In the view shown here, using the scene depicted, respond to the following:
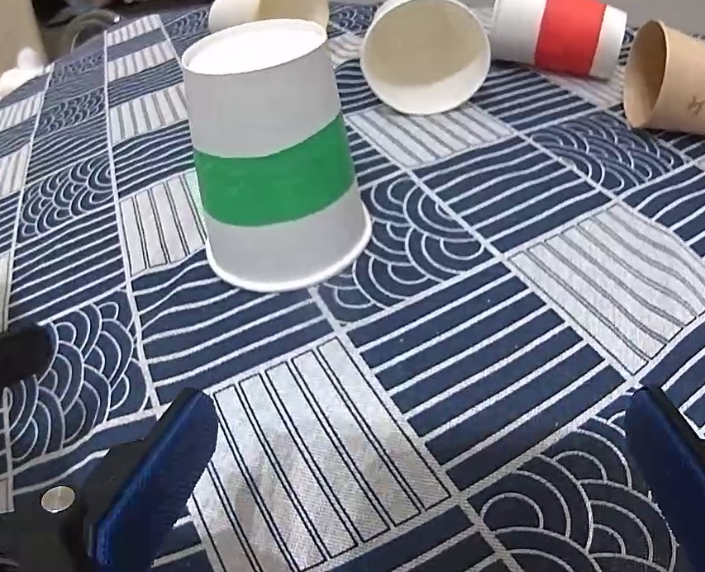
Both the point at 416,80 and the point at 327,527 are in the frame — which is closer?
the point at 327,527

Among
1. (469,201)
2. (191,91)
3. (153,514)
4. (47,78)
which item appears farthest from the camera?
(47,78)

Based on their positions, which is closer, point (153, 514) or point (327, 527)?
point (153, 514)

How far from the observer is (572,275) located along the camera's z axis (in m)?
0.193

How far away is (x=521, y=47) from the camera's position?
30.5cm

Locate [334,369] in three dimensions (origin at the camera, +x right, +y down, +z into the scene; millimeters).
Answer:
(-7, 29, 177)

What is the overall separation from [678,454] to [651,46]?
0.898ft

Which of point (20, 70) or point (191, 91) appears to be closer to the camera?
point (191, 91)

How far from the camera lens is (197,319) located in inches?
7.93

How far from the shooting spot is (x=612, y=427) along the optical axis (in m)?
0.146

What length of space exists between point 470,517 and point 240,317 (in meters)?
0.115

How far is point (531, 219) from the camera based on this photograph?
0.715 ft

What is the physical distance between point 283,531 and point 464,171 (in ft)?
0.619

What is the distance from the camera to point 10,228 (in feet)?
0.885

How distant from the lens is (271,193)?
17.8cm

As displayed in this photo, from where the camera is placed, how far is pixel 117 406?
17.5 centimetres

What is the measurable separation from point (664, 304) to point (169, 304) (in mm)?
204

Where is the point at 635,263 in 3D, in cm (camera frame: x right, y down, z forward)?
(12.0, -0.8, 19.2)

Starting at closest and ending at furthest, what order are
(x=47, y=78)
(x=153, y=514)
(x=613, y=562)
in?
(x=153, y=514)
(x=613, y=562)
(x=47, y=78)

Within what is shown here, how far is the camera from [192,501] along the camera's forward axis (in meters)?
0.148

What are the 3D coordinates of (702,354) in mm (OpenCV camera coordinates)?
(128, 28, 154)

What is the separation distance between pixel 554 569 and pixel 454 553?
0.095 feet

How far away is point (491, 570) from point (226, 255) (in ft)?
0.497
